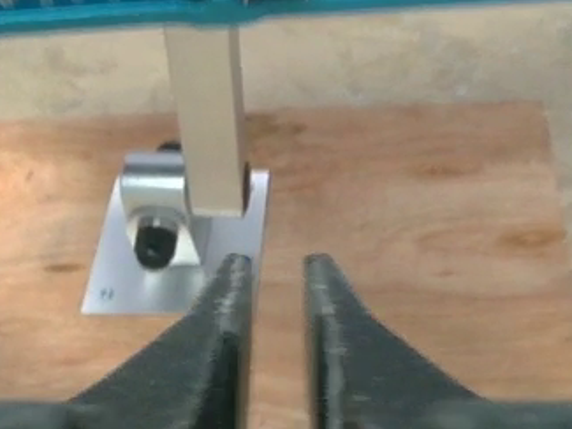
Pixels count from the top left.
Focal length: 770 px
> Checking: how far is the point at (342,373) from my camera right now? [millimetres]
I'd estimate 94 millimetres.
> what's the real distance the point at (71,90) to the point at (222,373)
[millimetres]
It's about 500 millimetres.
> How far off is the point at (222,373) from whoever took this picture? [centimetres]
Its depth is about 10.5 centimetres.
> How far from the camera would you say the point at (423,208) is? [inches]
17.6 inches or so.
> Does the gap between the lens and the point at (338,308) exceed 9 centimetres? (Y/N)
Y
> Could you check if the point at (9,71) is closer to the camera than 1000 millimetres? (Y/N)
Y
